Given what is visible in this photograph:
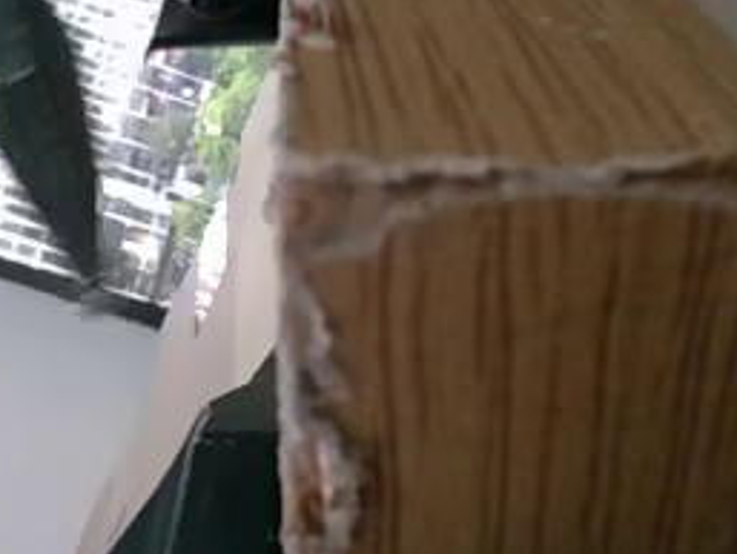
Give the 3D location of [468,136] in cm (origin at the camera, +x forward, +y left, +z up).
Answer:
(5.8, -0.5, 0.7)

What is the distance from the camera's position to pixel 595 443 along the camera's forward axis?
0.057 meters

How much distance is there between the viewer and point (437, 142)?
2.25 inches

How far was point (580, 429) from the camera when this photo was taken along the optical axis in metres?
0.057

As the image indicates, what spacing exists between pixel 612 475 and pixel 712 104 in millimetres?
21

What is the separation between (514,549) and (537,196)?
1.9 cm

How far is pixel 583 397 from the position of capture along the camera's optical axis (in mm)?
57

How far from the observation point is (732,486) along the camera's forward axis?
58 mm

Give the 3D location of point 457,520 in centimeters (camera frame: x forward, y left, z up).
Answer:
(5.8, -0.5, -1.3)

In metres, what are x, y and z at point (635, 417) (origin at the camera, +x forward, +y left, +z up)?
(0.057, -0.013, -0.007)

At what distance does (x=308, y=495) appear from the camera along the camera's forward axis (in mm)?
57

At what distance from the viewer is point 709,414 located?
57 millimetres

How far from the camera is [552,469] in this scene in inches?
2.26

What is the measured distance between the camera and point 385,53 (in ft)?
0.219
